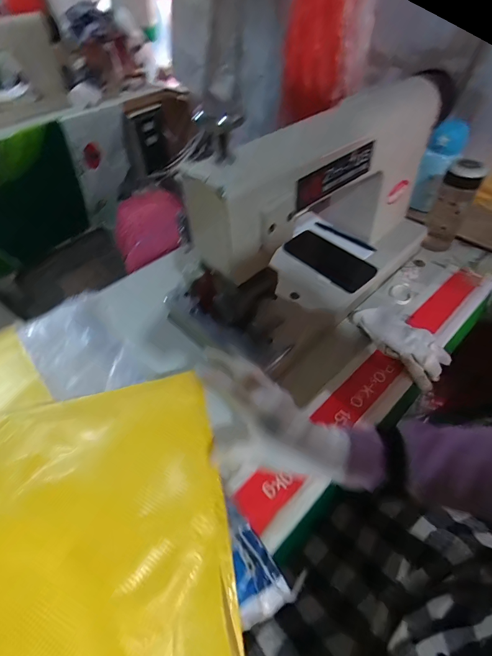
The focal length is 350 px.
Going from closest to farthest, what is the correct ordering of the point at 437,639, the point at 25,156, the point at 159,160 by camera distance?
the point at 437,639
the point at 25,156
the point at 159,160

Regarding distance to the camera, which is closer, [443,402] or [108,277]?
[443,402]

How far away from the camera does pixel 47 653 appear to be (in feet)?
0.874

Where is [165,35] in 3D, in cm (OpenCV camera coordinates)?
(-42.7, -155.5, 185.5)

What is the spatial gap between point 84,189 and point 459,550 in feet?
6.055

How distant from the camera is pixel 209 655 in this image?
26.3 centimetres

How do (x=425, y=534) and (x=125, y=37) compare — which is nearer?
(x=425, y=534)

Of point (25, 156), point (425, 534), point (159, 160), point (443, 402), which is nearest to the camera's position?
point (425, 534)

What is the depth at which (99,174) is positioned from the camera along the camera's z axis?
1.623m

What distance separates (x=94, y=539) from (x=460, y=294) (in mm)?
684

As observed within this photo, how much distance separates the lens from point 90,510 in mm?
321

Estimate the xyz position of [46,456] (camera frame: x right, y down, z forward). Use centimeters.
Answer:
(-19.9, 12.9, 34.9)

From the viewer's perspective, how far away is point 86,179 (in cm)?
162.4

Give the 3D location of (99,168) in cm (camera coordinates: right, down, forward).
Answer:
(-67.3, -73.6, 160.7)

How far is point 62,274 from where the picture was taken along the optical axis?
1.837 metres

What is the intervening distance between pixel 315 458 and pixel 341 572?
26.0 cm

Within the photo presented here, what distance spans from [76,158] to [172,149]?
435mm

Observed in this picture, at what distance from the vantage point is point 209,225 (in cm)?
41.2

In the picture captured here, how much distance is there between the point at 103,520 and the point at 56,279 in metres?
1.814

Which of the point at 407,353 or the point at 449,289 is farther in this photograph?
the point at 449,289

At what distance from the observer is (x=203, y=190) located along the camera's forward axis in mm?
378

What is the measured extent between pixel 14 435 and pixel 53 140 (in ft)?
5.085

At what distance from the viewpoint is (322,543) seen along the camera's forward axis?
1.783 ft
